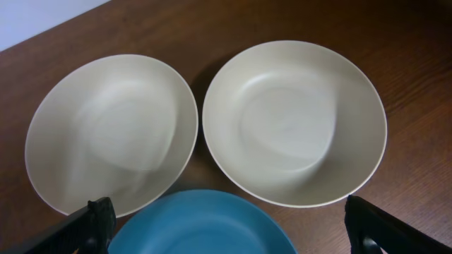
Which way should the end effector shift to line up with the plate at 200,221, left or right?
left
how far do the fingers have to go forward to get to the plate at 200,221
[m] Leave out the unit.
0.12
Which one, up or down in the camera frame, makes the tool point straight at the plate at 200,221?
down
